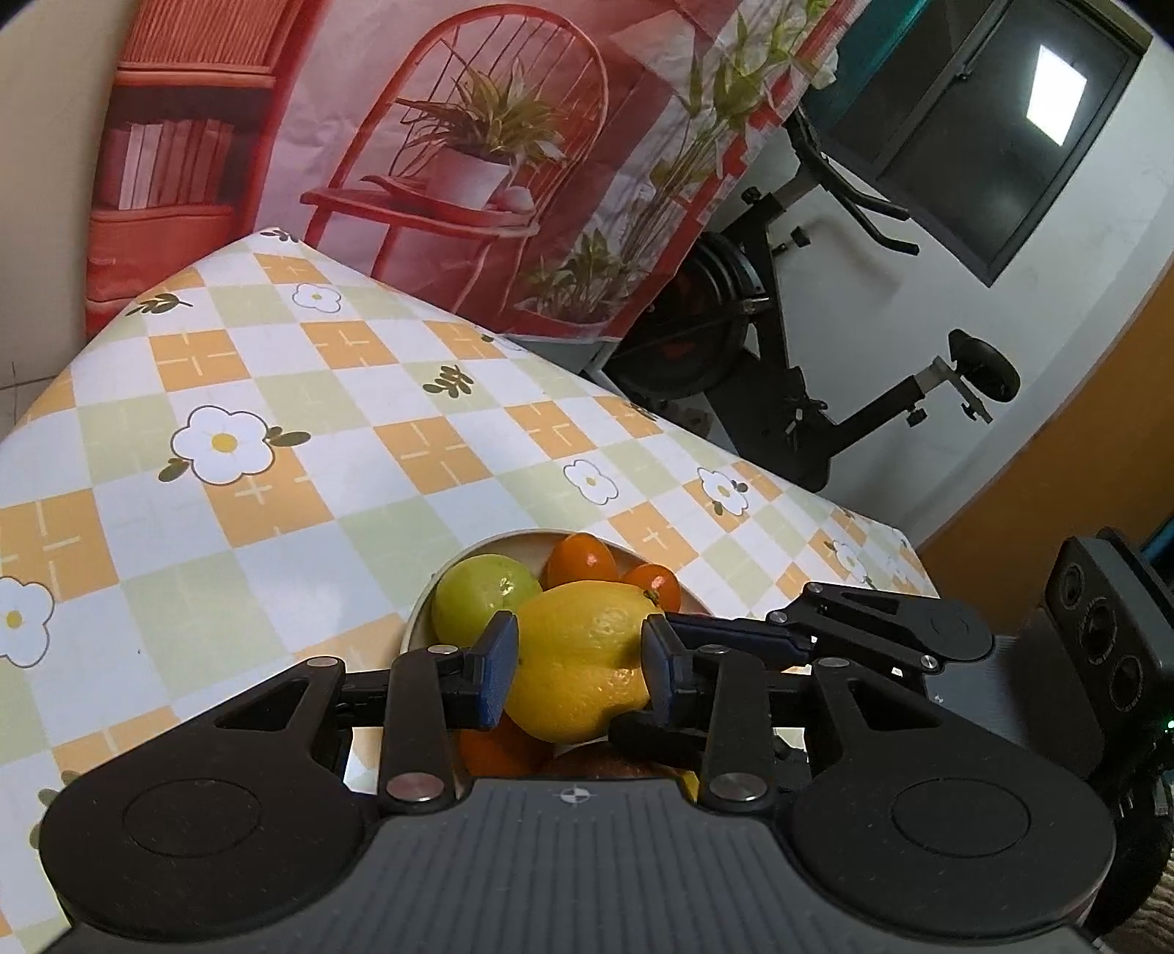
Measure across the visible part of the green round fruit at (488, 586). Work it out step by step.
Physical size: about 4.5 cm
Edge pixels: (431, 628), (520, 563)
Apparent size = sqrt((520 - 431)^2 + (628 - 563)^2) = 110 px
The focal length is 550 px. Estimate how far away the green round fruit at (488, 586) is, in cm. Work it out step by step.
Depth = focal length * physical size / apparent size = 550 * 4.5 / 110 = 22.5 cm
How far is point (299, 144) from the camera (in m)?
0.48
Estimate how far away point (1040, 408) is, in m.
1.08
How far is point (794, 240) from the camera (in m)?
1.17
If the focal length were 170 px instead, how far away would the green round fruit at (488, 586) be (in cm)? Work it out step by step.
Depth = focal length * physical size / apparent size = 170 * 4.5 / 110 = 7.0 cm
